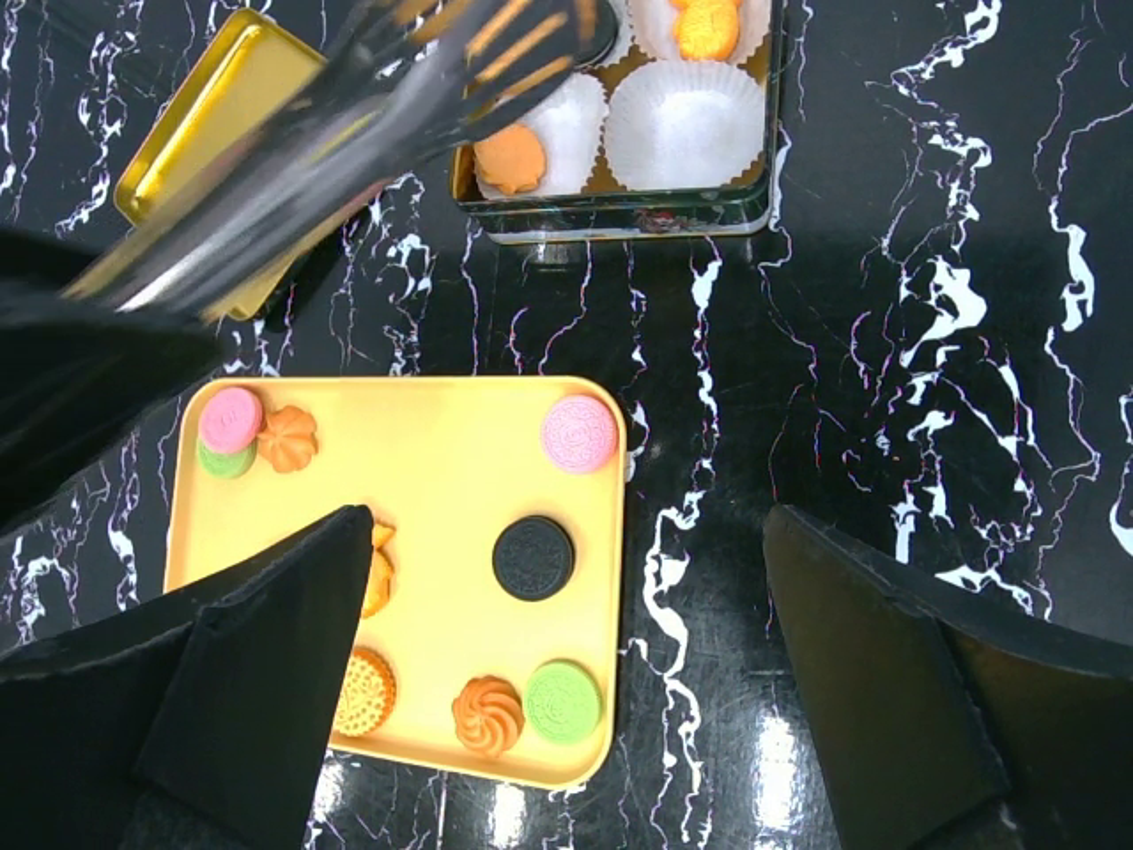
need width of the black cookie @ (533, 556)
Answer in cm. Around 4.5cm, I'd say.
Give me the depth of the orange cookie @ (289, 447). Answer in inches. Its depth is about 17.2in.
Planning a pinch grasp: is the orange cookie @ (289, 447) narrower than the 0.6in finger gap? no
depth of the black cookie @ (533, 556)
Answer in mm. Around 380mm.
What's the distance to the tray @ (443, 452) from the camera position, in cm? Close to 41.6cm.
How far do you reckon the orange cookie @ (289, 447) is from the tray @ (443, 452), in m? Roughly 0.105m.
